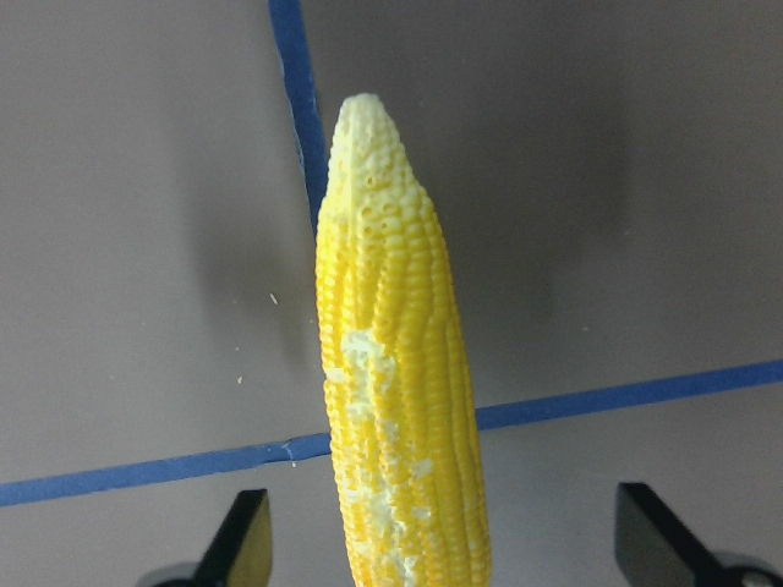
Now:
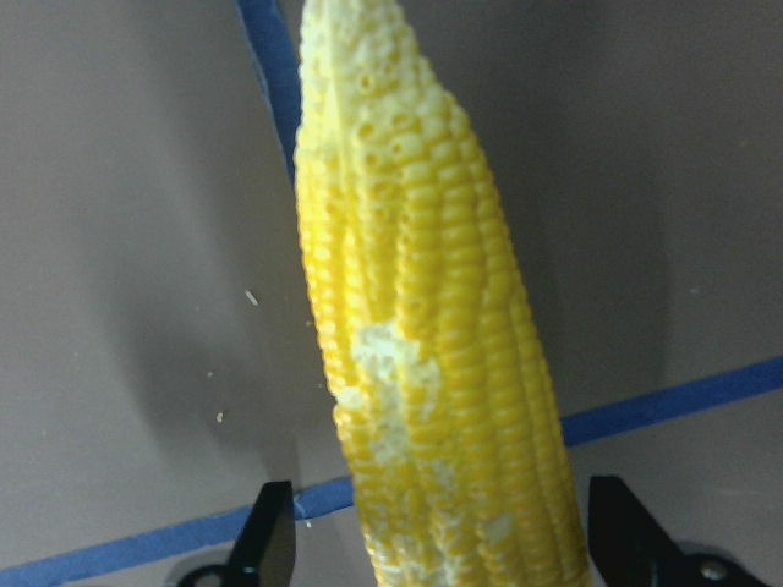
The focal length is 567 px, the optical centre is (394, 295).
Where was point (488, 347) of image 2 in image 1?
[428, 353]
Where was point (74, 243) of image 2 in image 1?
[154, 247]
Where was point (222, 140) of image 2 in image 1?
[267, 188]
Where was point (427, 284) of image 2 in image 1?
[393, 309]
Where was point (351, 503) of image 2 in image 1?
[326, 452]
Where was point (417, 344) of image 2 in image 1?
[383, 346]
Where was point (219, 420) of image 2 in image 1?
[239, 381]
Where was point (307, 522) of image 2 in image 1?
[293, 463]
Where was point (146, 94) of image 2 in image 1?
[219, 152]
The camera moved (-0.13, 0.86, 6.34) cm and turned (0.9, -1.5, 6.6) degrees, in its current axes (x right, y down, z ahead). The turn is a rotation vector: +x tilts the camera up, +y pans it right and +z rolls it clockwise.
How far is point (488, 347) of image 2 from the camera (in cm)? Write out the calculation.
Same point in image 1: (428, 353)
Lens distortion: small
Without the rotation = (428, 353) rotated by (-0.9, 1.5, -6.6) degrees = (450, 357)
Disparity in x = 450 - 488 = -38 px
Pixels from centre = 450 - 394 = 56 px
Depth = (focal length * move right - pixels from centre * move ahead) / disparity = (567 * (-0.13) - 56 * 6.34) / (-38) = (-73.71 - 355.04) / (-38) = -428.75 / (-38) = 11.3 cm
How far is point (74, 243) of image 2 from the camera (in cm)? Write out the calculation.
Same point in image 1: (154, 247)
Lens distortion: small
Without the rotation = (154, 247) rotated by (-0.9, 1.5, -6.6) degrees = (168, 283)
Disparity in x = 168 - 74 = 94 px
Pixels from centre = 168 - 394 = -226 px
Depth = (focal length * move right - pixels from centre * move ahead) / disparity = (567 * (-0.13) - (-226) * 6.34) / 94 = (-73.71 - (-1432.84)) / 94 = 1359.13 / 94 = 14.5 cm
